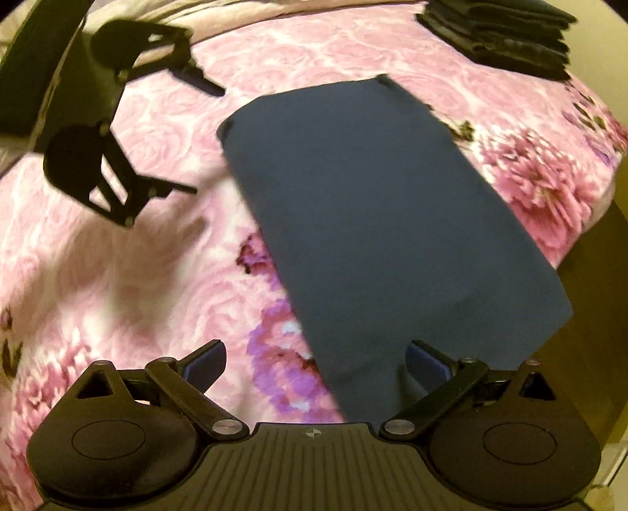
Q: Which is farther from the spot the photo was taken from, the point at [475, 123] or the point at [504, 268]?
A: point at [475, 123]
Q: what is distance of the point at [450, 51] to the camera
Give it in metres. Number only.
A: 0.388
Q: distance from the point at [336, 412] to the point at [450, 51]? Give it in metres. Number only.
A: 0.602
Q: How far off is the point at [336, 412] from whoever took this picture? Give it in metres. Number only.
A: 0.185
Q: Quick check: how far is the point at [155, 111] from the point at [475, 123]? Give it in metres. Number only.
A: 0.451
